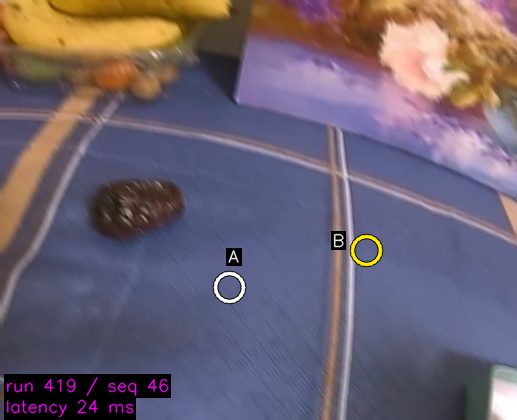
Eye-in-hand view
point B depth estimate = 278 mm
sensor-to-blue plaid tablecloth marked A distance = 235 mm
